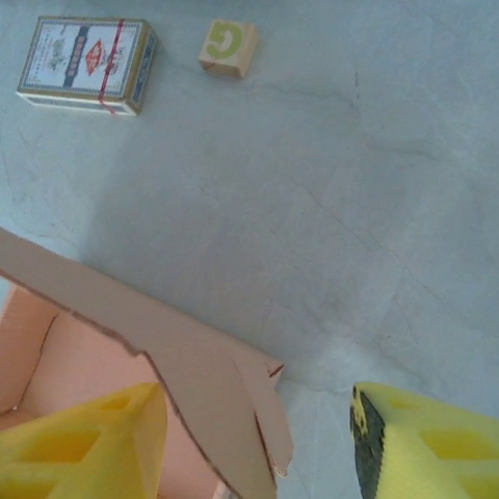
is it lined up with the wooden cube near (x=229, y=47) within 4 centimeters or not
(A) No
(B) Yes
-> A
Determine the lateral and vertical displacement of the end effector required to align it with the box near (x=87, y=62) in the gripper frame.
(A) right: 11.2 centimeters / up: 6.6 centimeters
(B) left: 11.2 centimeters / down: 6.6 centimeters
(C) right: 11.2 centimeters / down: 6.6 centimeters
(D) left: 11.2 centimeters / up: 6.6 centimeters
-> D
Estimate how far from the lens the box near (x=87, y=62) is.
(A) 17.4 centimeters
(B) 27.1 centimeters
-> B
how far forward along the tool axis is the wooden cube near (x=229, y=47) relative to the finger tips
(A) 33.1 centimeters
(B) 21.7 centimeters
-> B
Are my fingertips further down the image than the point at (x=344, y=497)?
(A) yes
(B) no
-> B
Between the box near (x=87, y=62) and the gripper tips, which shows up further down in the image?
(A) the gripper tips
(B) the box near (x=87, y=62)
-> A
